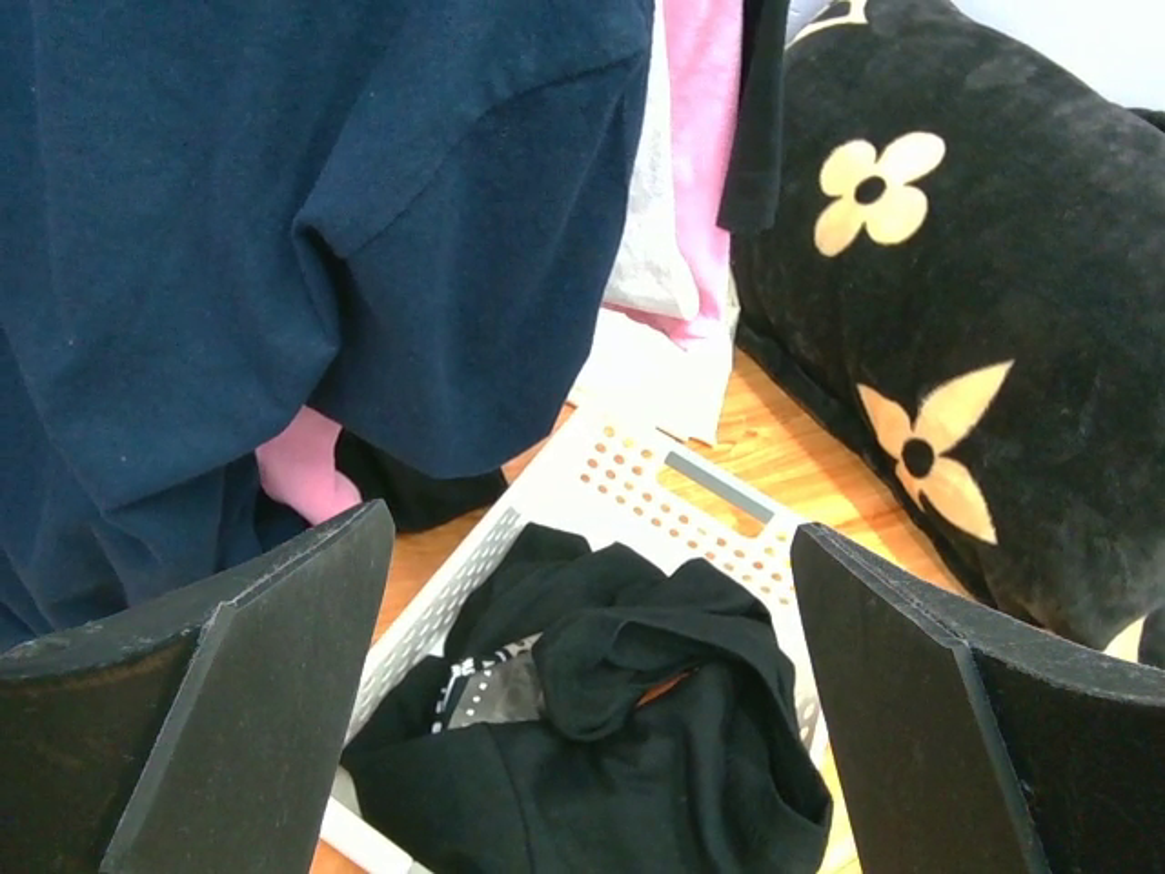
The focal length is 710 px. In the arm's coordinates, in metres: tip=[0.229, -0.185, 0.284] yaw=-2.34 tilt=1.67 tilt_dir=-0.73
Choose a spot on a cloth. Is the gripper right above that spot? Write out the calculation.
Cloth: at (698, 778)
Spot straight below the gripper: (428, 840)
Offset right in the image ≈ 0.111 m
Offset up in the image ≈ 0.031 m
Image right, in the arm's axes = (cos(yaw), sin(yaw)) = (cos(-2.34), sin(-2.34)) = (-0.696, -0.718)
Image up, in the arm's axes = (-sin(yaw), cos(yaw)) = (0.718, -0.696)
Move = offset right · image right + offset up · image up = 0.111 · (-0.696, -0.718) + 0.031 · (0.718, -0.696) = (-0.055, -0.101) m
New position = tip + move = (0.229, -0.185) + (-0.055, -0.101) = (0.174, -0.286) m
Length of the move = √((-0.055)² + (-0.101)²) = 0.115 m
Lined up (within 0.02 m)? 0.115 ≥ 0.02, so no
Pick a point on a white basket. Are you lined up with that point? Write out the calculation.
White basket: at (592, 487)
Spot straight below the gripper: (428, 840)
Offset right in the image ≈ 0.075 m
Offset up in the image ≈ 0.250 m
Image right, in the arm's axes = (cos(yaw), sin(yaw)) = (cos(-2.34), sin(-2.34)) = (-0.696, -0.718)
Image up, in the arm's axes = (-sin(yaw), cos(yaw)) = (0.718, -0.696)
Move = offset right · image right + offset up · image up = 0.075 · (-0.696, -0.718) + 0.250 · (0.718, -0.696) = (0.127, -0.228) m
New position = tip + move = (0.229, -0.185) + (0.127, -0.228) = (0.356, -0.413) m
Length of the move = √(0.127² + (-0.228)²) = 0.261 m
Lined up (within 0.02 m)? 0.261 ≥ 0.02, so no
